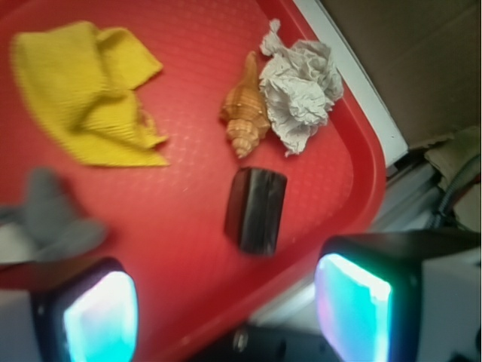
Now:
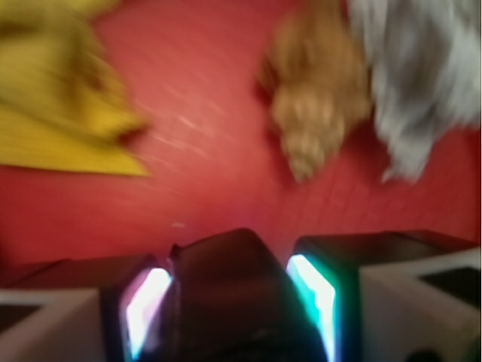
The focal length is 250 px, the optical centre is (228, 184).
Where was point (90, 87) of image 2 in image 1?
[141, 124]
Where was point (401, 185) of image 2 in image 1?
[300, 160]
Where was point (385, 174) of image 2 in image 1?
[286, 153]
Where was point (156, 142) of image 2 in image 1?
[172, 148]
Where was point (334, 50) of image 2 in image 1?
[248, 102]
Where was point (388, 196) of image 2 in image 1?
[293, 166]
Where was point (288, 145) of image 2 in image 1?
[234, 144]
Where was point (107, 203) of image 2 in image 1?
[150, 181]
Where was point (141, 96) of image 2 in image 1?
[163, 126]
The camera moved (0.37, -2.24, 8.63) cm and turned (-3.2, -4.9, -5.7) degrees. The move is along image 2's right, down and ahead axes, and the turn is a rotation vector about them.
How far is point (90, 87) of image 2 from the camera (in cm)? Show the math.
Match in image 1: (141, 124)
Lens distortion: too large to triangulate
Estimated depth ~ 7.2 cm
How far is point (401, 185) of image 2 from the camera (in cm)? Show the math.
Match in image 1: (300, 160)
Lens distortion: too large to triangulate
Estimated depth ~ 9.4 cm
